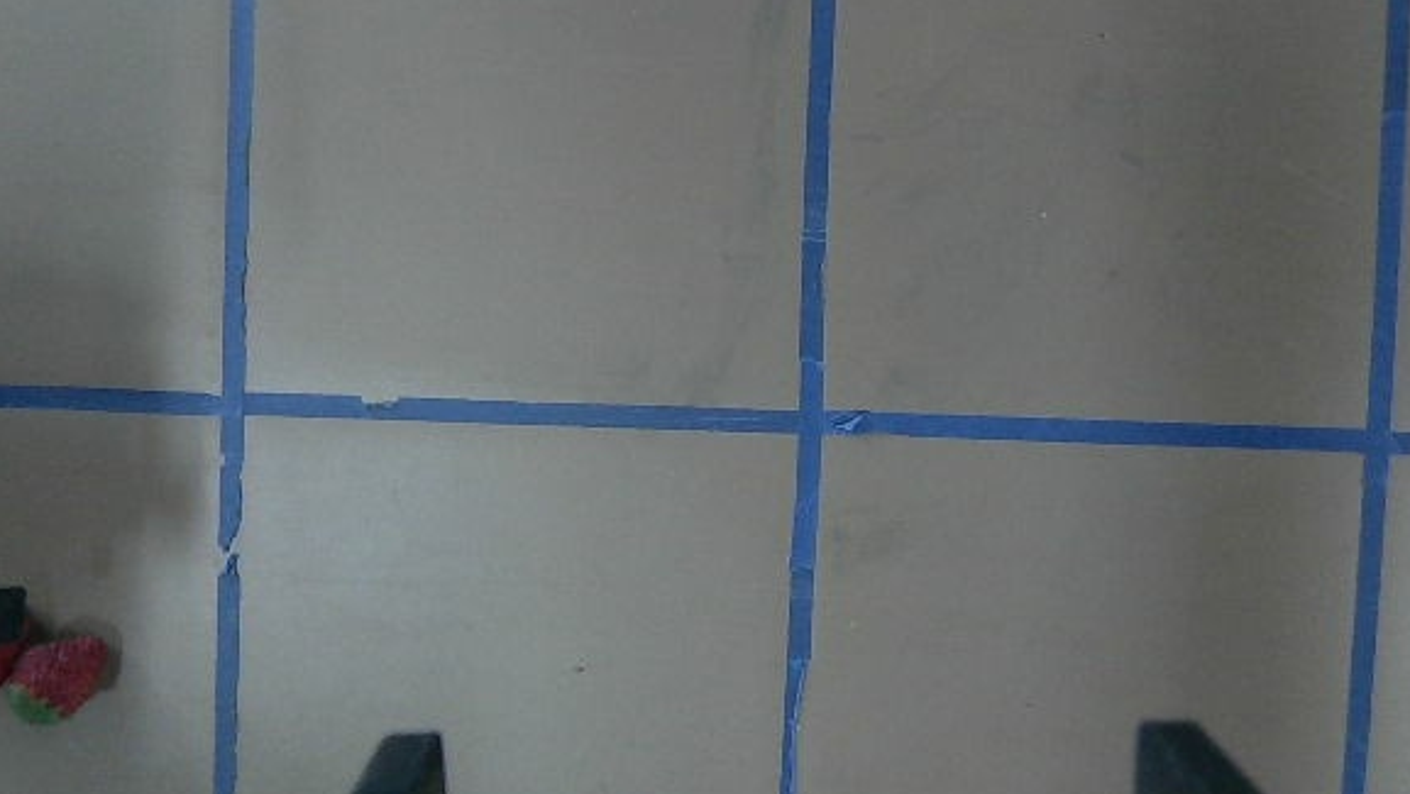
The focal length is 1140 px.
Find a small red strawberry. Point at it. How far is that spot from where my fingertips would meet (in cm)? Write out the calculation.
Where the fingertips would meet: at (783, 754), depth ≈ 16.0 cm
Small red strawberry: at (54, 677), depth ≈ 46.1 cm
Forward = object depth − fingertip depth = 46.1 − 16.0 = 30.1 cm
Right of the fingertips ≈ -27.4 cm
Down from the fingertips ≈ 7.8 cm
Total distance = √(forward² + right² + down²) = √(30.1² + (-27.4)² + 7.8²) = 41.4 cm
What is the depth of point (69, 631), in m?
0.487
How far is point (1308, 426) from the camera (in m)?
0.475
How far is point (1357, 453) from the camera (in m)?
0.475
